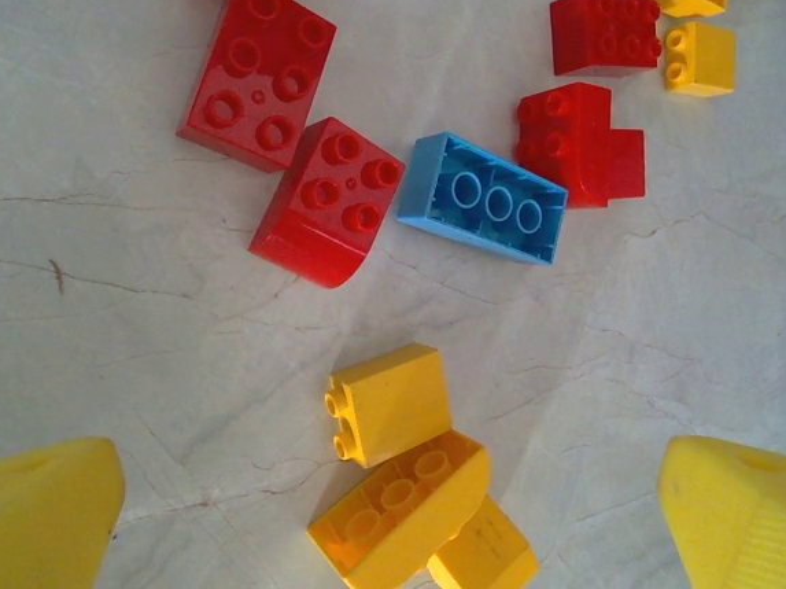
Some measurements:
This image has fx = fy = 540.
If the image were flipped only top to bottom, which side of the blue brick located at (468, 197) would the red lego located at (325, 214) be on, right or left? left
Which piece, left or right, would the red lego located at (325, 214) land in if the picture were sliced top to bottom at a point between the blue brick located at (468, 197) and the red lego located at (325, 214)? left
